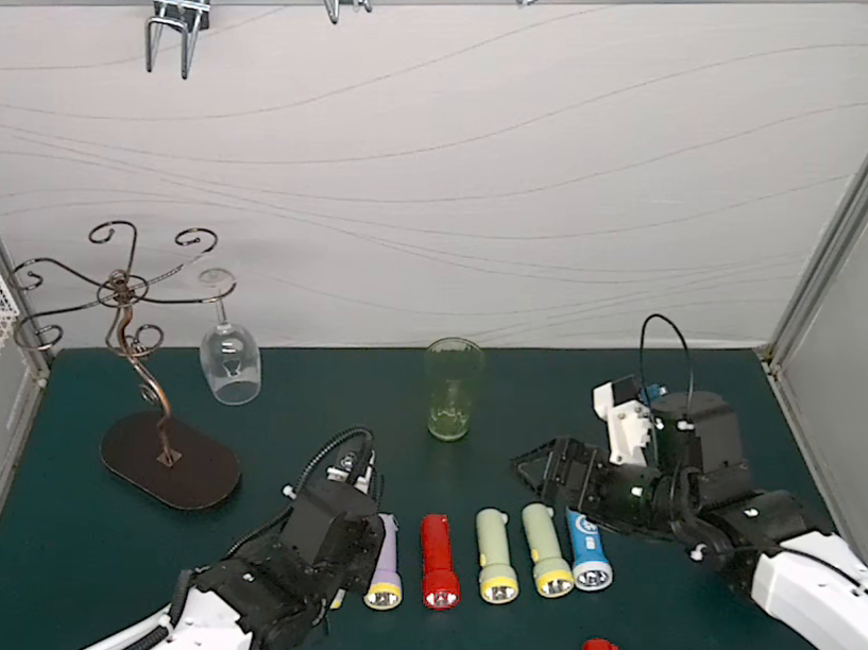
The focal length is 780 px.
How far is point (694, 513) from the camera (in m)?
0.626
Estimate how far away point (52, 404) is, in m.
1.191
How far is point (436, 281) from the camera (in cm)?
118.9
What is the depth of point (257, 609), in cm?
59.2
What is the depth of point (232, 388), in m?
0.977
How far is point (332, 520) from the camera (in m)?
0.623
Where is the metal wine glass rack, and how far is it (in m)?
(125, 294), 0.864 m
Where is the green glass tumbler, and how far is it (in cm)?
(450, 364), 106.0 cm
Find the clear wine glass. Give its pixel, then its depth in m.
(233, 356), 0.915 m
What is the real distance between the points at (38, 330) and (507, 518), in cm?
77.3
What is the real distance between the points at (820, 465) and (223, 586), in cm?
96.4
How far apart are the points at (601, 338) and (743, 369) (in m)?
0.228
